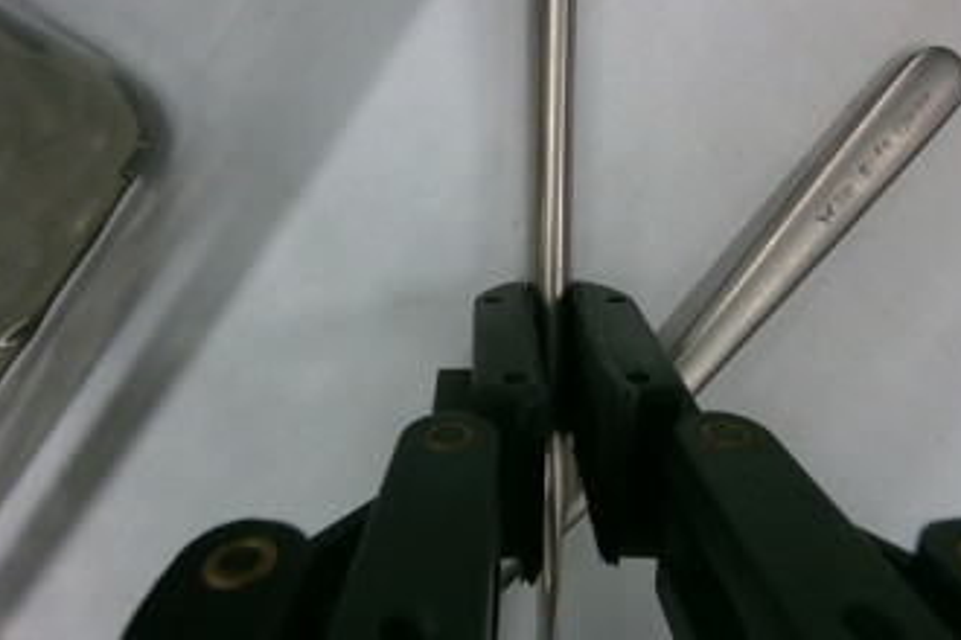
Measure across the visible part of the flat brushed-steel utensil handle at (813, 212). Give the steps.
True size ≈ 1.3 cm
Edge pixels: (790, 192), (840, 237)
Apparent size = √((840 - 790)² + (237 - 192)²) = 67 px
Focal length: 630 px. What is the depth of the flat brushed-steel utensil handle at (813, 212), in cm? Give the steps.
Depth = focal length · true size / apparent size = 630 · 1.3 / 67 = 12.2 cm
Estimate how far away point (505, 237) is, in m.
0.112
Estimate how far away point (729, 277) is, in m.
0.114
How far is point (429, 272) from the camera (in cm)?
11.3
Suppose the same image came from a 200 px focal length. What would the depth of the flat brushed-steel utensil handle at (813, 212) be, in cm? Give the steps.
Depth = focal length · true size / apparent size = 200 · 1.3 / 67 = 3.9 cm
